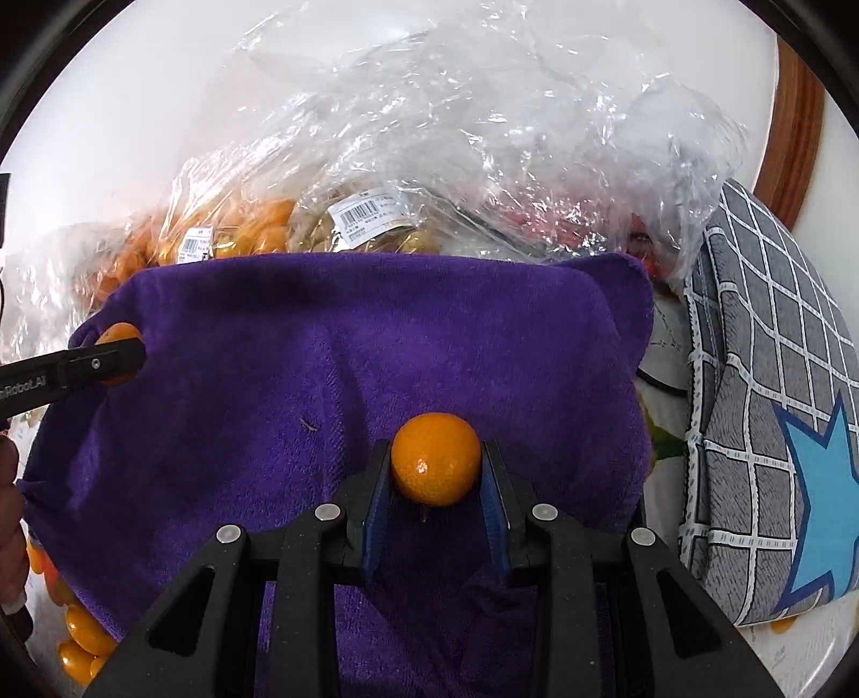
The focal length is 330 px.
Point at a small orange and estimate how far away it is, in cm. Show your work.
Pixel: (436, 449)
Edges: (436, 413), (436, 506)
Span in the image = 506 - 413 = 93 px
True span ~ 3.2 cm
Distance = focal length * true span / span in the image = 330 * 3.2 / 93 = 11.4 cm
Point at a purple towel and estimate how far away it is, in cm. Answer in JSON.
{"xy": [282, 364], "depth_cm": 15.8}
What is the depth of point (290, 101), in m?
0.192
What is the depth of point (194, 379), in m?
0.154
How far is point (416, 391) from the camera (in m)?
0.147
